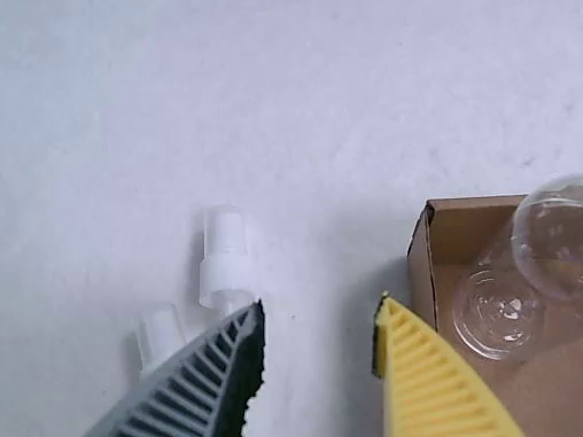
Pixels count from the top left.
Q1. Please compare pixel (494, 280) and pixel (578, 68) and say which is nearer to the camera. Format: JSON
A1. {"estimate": "pixel (494, 280)"}

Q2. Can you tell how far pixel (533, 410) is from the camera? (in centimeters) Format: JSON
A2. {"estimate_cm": 19.5}

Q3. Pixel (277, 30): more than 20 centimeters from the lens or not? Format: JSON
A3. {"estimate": true}

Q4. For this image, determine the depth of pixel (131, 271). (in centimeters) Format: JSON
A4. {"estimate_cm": 22.8}

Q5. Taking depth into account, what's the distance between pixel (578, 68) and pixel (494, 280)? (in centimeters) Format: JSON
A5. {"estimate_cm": 13.9}

